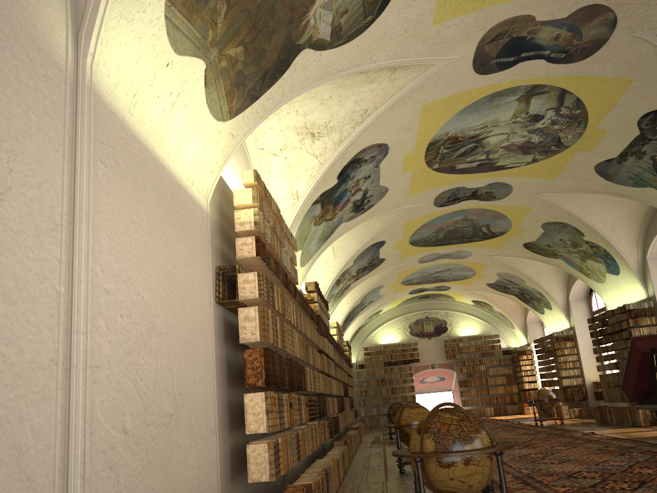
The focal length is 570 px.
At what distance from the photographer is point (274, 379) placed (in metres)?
7.63

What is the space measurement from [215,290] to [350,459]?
30.6 feet

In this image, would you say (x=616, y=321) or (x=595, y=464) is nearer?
(x=595, y=464)

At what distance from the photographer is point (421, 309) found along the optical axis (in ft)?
120

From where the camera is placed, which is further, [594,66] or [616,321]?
[616,321]

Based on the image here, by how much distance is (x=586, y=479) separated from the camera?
9.02 meters

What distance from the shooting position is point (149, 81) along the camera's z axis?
207 inches

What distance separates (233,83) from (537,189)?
12.8m

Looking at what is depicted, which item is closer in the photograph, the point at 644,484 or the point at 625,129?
the point at 644,484

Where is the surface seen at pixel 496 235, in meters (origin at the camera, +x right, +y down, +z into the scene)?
(6.56, -0.86, 22.23)

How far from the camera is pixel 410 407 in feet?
40.5

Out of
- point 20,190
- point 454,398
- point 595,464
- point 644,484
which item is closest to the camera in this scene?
point 20,190

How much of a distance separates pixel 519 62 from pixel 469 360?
89.7 ft

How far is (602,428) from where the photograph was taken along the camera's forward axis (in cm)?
1847

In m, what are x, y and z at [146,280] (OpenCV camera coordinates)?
(-1.60, 0.20, 5.01)

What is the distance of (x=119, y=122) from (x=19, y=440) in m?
2.71

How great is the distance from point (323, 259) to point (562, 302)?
13.5 metres

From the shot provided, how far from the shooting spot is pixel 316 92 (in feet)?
32.7

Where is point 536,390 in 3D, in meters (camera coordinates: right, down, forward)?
(11.95, 7.64, 32.75)

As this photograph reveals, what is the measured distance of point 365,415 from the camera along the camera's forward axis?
34634 millimetres

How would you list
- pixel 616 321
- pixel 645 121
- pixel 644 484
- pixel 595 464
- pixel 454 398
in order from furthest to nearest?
pixel 454 398, pixel 616 321, pixel 645 121, pixel 595 464, pixel 644 484

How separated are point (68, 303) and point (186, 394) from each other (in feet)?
7.20

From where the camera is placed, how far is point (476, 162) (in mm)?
15391
